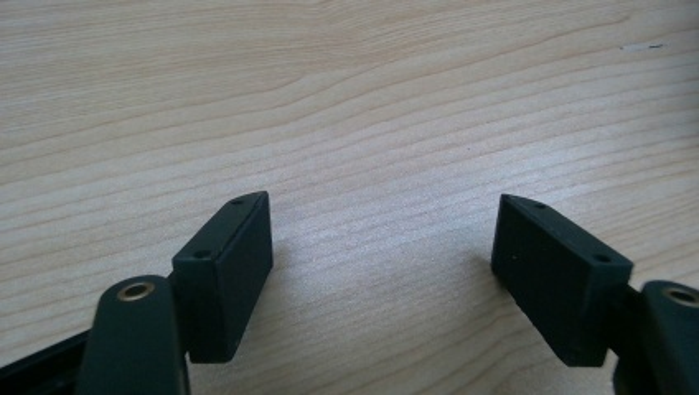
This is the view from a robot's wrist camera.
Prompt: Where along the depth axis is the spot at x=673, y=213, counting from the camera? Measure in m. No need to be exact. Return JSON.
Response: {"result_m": 0.12}

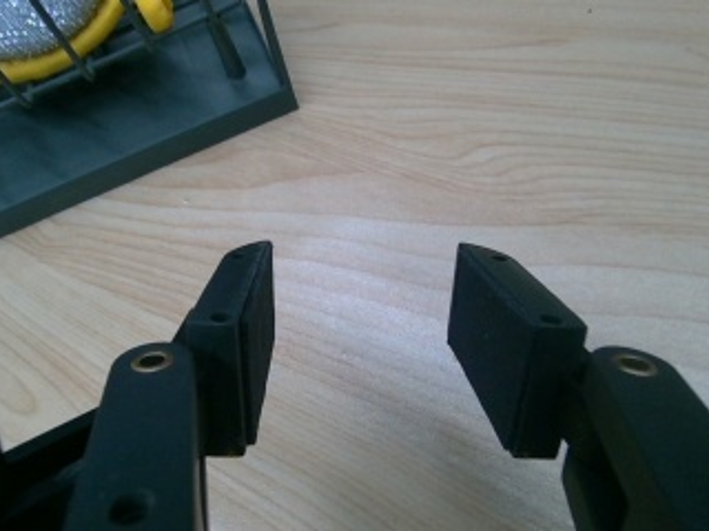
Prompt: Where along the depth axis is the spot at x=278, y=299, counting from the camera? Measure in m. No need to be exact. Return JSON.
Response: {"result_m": 0.17}

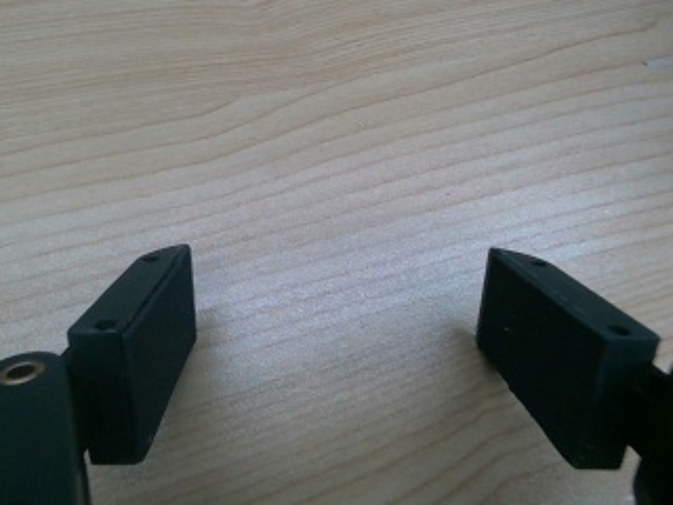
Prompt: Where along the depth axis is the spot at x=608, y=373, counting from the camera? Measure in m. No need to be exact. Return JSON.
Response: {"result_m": 0.07}

